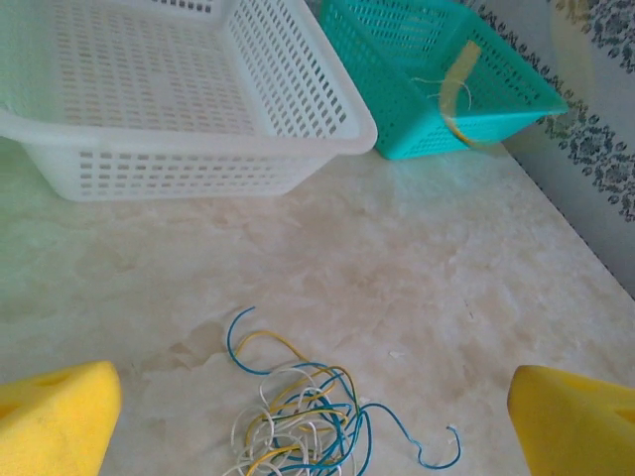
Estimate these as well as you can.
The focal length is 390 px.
<question>Distance, please: fingertips to the white basket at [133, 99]. Report lengths in centimeters.</question>
<answer>35.4</answer>
